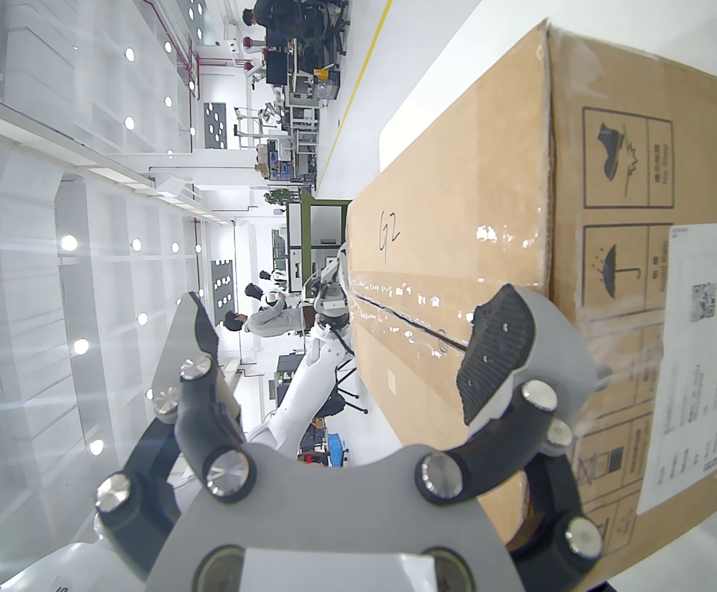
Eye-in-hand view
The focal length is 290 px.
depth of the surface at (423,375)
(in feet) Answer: 0.6 feet
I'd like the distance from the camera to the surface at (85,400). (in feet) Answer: 12.3 feet
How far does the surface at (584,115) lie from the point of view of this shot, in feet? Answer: 0.3 feet
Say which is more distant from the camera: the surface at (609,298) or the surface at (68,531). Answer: the surface at (68,531)
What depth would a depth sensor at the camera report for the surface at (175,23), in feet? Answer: 14.4 feet
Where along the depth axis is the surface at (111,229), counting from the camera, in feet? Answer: 13.6 feet
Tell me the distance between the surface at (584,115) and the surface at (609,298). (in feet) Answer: 0.2 feet
